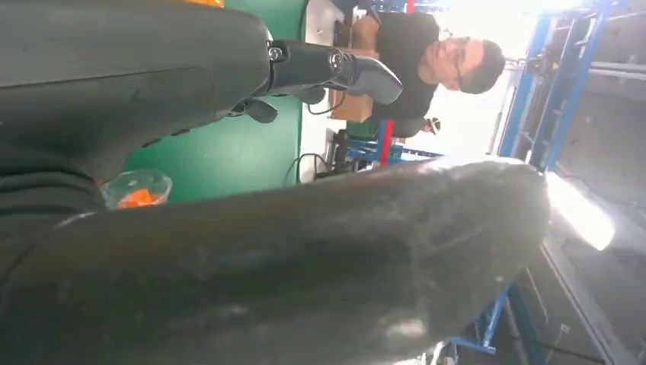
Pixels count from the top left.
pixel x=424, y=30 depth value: 43.7 inches.
